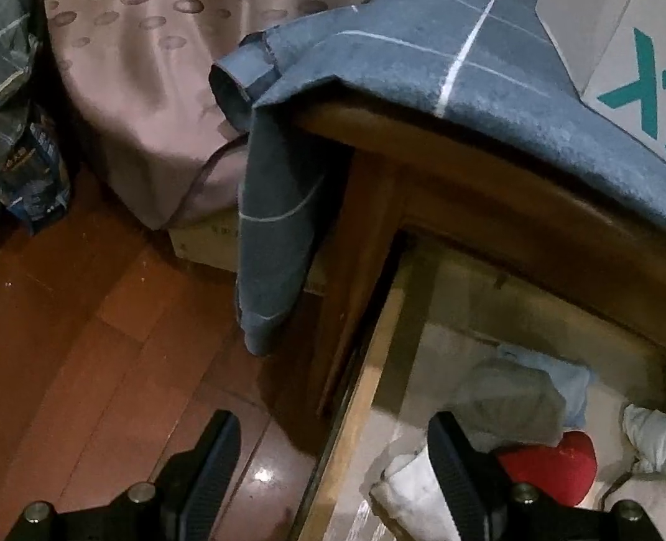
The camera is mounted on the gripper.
Q1. Quick one: depth of pixel x=390, y=399? Answer in cm.
A1. about 27.0cm

Q2. Camera-to-pixel x=374, y=246 range? Answer in cm.
A2. about 20.2cm

Q3. Judge whether pixel x=294, y=273 lies more than 50cm away from the camera. Yes or no?
A3. no

Q4. If I drew a straight line from pixel x=390, y=399 to pixel x=647, y=321, how long would it be? Answer in cm.
A4. about 18.8cm

Q5. Pixel x=609, y=460 — depth? Answer in cm.
A5. about 25.4cm

Q6. At what distance from the camera does pixel x=647, y=321 appear? Answer in cm.
A6. about 15.8cm

Q7. Tell me the distance between the camera and pixel x=355, y=241. Answer in cm.
A7. about 20.3cm

Q8. Distance, pixel x=294, y=273 to pixel x=355, y=241? Answer in cm.
A8. about 5.6cm

